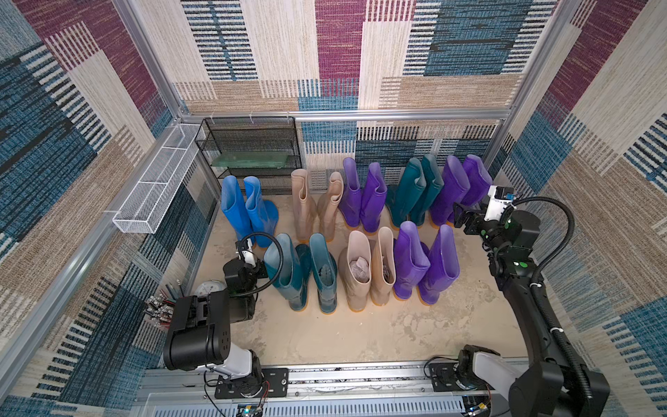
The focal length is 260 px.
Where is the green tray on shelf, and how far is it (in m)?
(228, 159), 0.997 m
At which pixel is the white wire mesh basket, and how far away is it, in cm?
(142, 211), 71.2 cm
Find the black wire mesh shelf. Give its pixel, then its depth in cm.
(268, 149), 109.6 cm
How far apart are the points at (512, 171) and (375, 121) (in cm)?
55.0
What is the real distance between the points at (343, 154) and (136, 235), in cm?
77.7
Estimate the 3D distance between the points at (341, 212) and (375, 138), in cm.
33.5
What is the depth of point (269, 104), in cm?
93.9
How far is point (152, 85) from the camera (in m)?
0.83
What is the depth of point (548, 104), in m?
0.81
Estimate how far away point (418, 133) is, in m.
1.05
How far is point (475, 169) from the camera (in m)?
0.95
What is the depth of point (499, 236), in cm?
64.1
